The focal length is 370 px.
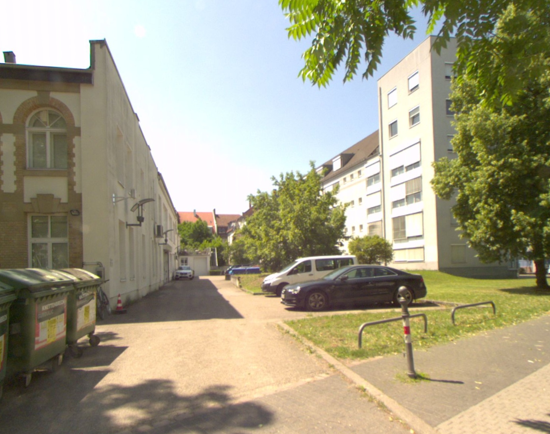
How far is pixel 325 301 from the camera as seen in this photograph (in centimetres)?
1073

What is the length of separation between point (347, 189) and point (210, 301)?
31.8m

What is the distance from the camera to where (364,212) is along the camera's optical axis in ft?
135

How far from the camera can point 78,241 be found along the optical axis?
1145 cm

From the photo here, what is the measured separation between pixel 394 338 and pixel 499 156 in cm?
1144

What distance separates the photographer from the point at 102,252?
11.5m

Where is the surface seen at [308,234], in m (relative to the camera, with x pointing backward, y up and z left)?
(-25.59, -1.33, -2.30)

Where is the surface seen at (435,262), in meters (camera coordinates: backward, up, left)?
(-30.56, -3.93, -13.29)

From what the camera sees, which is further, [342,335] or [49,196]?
[49,196]

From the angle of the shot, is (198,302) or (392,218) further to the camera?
(392,218)

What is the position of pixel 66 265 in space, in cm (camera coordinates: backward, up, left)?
(-1153, -160, 675)

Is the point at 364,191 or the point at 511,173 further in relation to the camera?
the point at 364,191

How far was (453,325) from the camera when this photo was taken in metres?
7.41

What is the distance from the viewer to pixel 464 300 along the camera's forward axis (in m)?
13.1

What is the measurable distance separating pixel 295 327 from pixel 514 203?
11.5 metres

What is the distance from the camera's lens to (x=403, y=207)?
3501cm

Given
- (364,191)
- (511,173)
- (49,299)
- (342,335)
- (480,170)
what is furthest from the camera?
(364,191)

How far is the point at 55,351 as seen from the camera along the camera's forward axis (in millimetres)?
4752

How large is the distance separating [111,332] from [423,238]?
29.2 m

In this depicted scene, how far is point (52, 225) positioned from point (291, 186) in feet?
59.7

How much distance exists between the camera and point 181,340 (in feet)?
24.3

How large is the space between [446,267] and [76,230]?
2805 centimetres

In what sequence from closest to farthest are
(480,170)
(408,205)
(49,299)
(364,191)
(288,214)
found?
1. (49,299)
2. (480,170)
3. (288,214)
4. (408,205)
5. (364,191)
